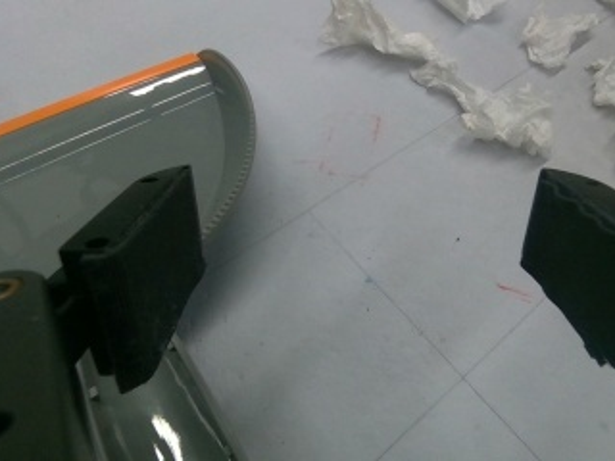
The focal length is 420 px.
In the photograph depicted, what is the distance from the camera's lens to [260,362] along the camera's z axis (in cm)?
15.3

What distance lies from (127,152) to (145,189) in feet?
0.428

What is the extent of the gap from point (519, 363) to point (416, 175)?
3.64 inches

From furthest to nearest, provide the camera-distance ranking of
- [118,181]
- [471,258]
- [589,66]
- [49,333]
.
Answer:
1. [589,66]
2. [118,181]
3. [471,258]
4. [49,333]

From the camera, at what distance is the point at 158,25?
0.267 meters

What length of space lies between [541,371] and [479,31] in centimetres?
20.5

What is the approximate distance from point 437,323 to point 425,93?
131 mm

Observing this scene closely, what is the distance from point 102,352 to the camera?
0.076 meters

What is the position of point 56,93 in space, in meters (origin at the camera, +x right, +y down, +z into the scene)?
(-0.136, -0.075, 0.236)

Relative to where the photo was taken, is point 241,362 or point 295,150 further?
point 295,150

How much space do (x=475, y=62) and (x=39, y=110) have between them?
0.238m

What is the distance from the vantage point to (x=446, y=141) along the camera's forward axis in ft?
0.672

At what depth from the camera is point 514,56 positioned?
23.5cm

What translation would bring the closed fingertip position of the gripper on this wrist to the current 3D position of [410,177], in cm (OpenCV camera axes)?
(3.6, -2.0, 8.7)

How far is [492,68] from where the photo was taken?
0.758 feet

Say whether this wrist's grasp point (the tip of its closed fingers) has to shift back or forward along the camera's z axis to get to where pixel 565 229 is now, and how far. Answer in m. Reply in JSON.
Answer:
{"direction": "back", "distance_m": 0.025}

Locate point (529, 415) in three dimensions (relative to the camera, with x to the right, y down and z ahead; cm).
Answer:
(7.6, 6.3, 13.6)

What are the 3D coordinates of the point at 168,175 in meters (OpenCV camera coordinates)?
(-0.031, -0.012, 0.096)

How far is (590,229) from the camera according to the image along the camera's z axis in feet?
0.248

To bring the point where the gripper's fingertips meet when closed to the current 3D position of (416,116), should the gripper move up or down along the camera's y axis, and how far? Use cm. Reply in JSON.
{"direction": "up", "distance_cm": 5.5}

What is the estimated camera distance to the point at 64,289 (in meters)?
0.074

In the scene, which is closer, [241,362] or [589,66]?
[241,362]

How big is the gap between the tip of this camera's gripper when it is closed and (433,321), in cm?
7.3

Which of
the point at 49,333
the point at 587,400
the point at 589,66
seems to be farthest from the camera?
the point at 589,66

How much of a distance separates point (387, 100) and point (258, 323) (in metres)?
0.137

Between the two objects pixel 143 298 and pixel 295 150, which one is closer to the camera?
pixel 143 298

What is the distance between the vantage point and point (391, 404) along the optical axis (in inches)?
5.58
